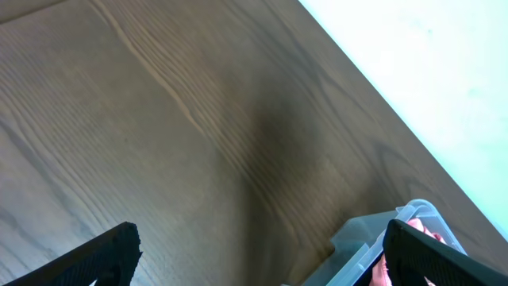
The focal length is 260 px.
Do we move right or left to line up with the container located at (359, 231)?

right

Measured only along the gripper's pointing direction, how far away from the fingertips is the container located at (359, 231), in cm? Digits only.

22.5

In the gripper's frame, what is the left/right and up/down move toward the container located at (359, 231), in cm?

right by 16.1, down by 22.4

